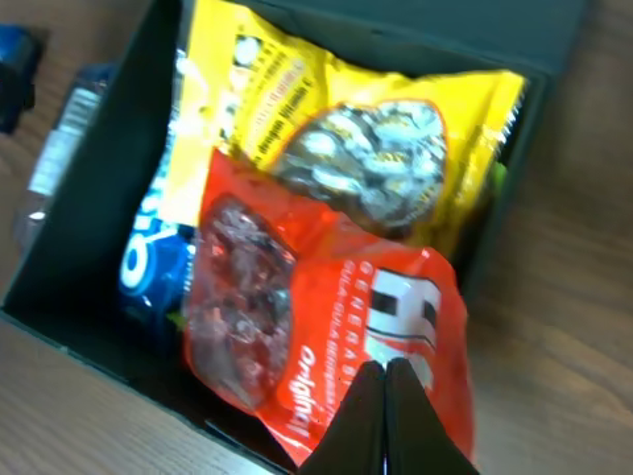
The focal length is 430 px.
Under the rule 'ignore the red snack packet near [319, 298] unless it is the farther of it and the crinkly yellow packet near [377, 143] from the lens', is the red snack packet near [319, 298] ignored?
yes
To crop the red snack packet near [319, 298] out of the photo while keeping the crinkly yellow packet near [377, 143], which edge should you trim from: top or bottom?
bottom
